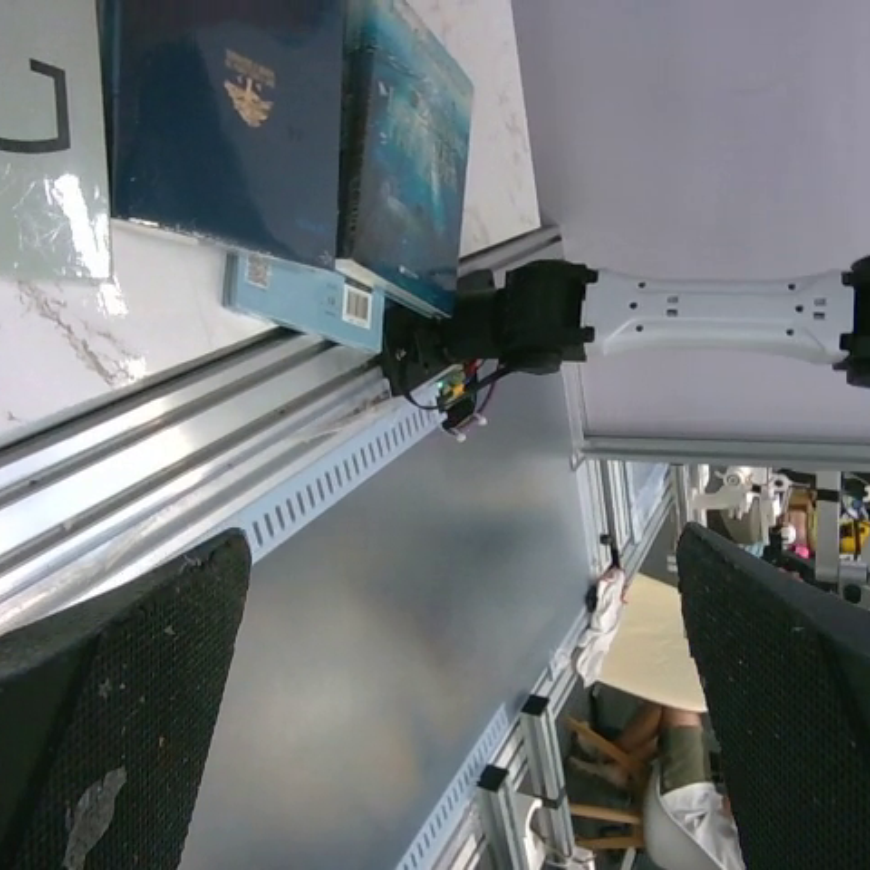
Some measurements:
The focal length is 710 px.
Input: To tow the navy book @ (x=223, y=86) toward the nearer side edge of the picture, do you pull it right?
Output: no
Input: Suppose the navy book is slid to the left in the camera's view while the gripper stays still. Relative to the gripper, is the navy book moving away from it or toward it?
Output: away from it
